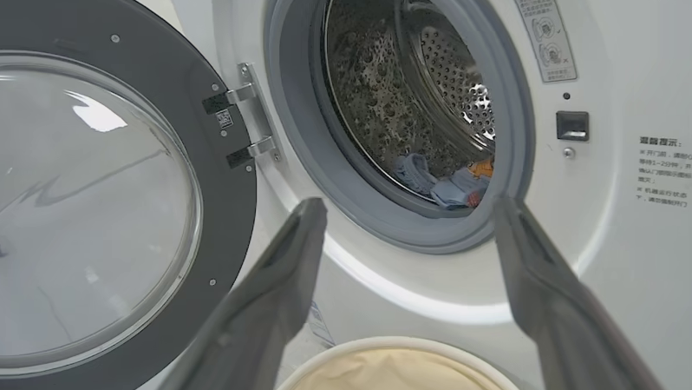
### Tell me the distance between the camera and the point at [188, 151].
around 535 millimeters

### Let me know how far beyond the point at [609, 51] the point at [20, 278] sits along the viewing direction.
around 244 millimeters

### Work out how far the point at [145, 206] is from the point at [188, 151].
around 77 millimeters

